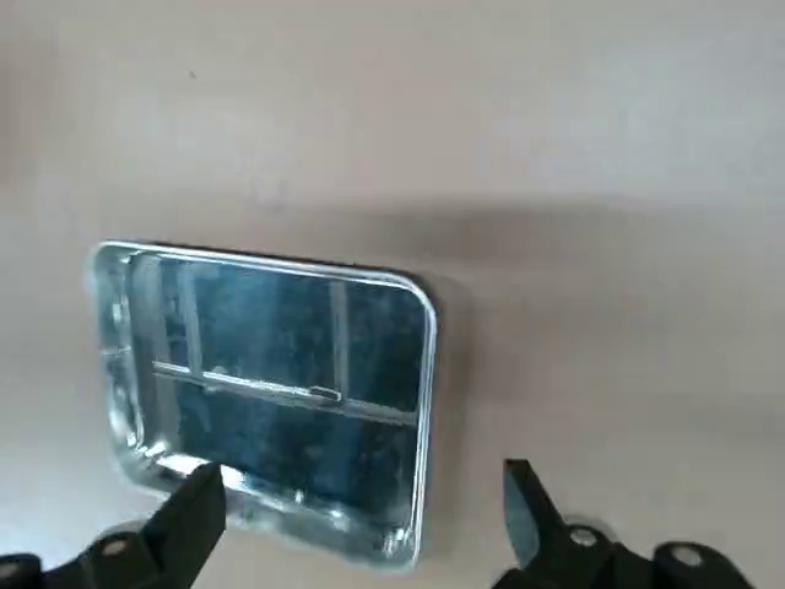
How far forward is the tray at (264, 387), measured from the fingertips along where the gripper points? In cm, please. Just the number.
17.9

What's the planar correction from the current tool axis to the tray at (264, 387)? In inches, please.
left by 3.3, down by 1.2

